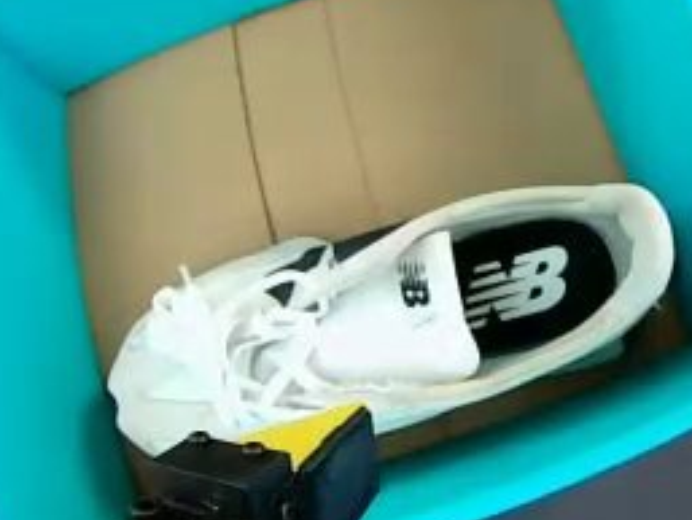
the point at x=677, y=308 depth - 0.28 metres
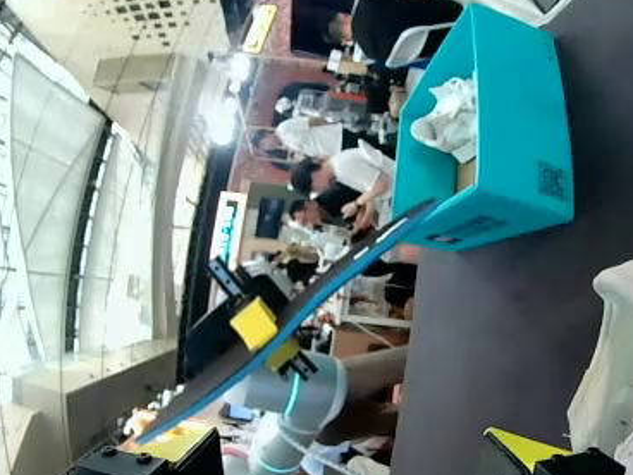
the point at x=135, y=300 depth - 5.85 metres
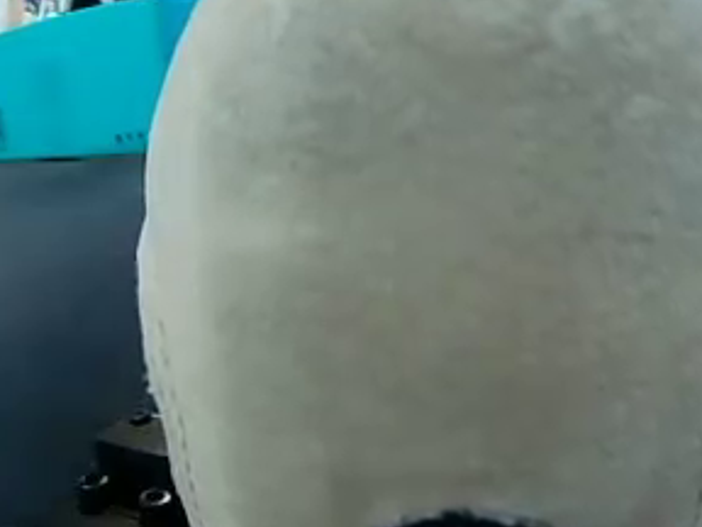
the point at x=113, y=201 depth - 0.34 metres
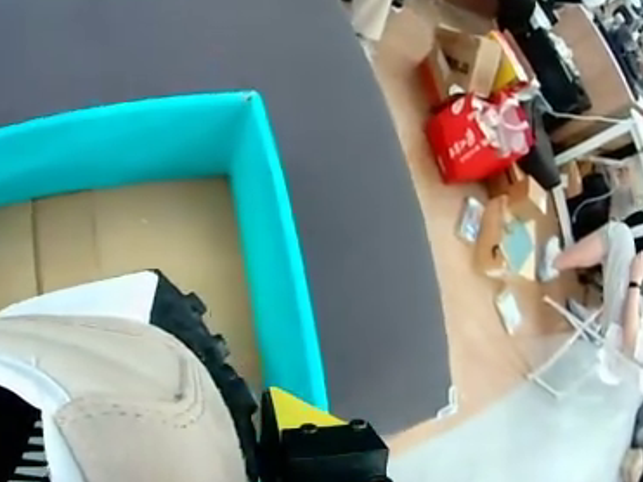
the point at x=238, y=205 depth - 0.35 metres
